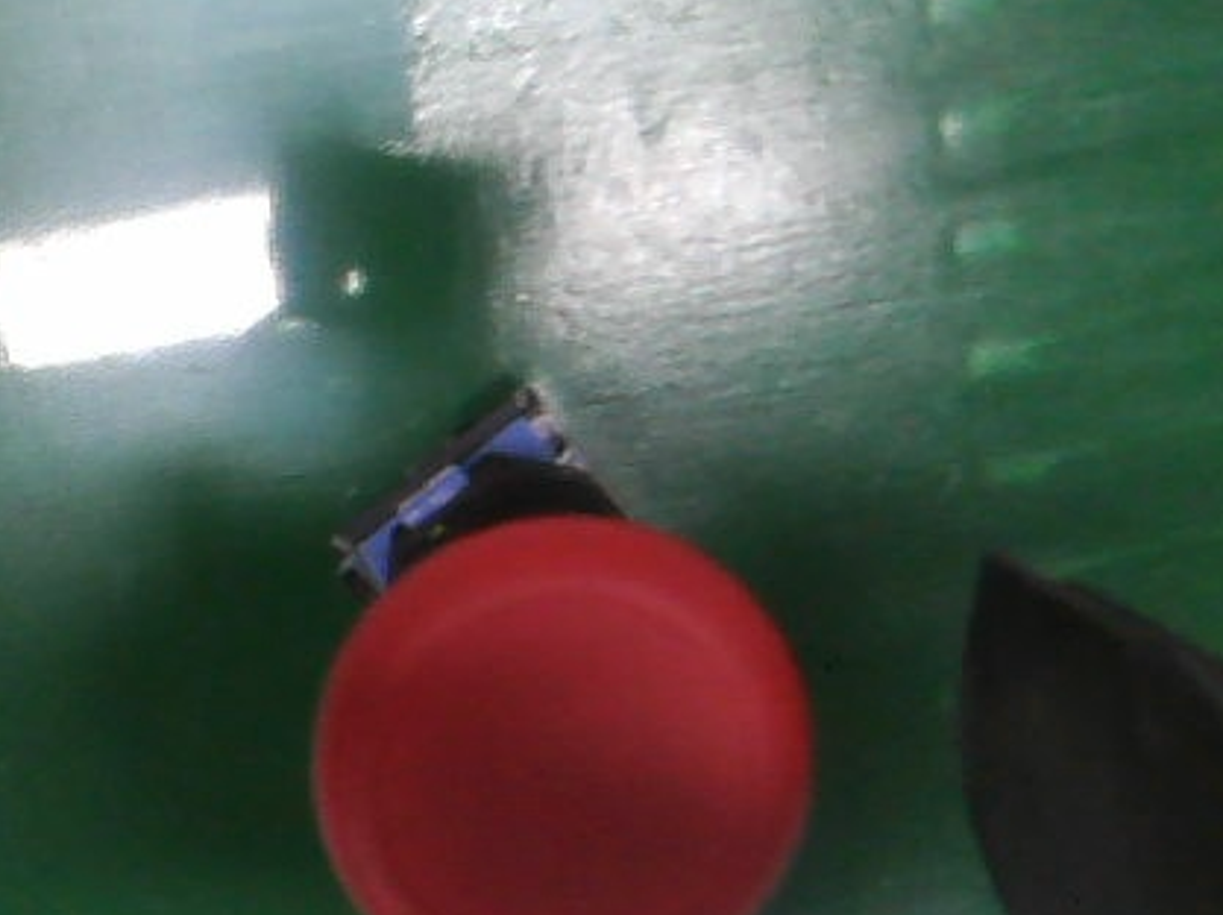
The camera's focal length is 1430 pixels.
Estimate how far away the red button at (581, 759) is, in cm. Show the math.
True size: about 3.9 cm
Endpoints: (318, 759), (810, 759)
Size in pixels = 810 - 318 = 492 px
Depth = focal length * true size / size in pixels = 1430 * 3.9 / 492 = 11.3 cm
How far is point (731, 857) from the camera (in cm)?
11.1
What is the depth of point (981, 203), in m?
0.178
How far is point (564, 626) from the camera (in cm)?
11.2
